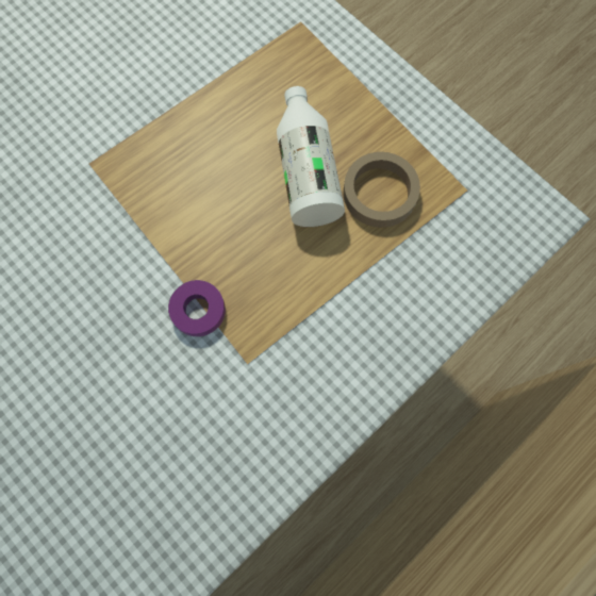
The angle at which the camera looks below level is 74°.
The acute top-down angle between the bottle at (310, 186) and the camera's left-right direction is 81°.
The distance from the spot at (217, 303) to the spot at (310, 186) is 7.3 in.
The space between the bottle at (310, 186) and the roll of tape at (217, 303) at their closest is 5.1 in.
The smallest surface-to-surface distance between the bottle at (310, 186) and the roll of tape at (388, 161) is 0.3 in.
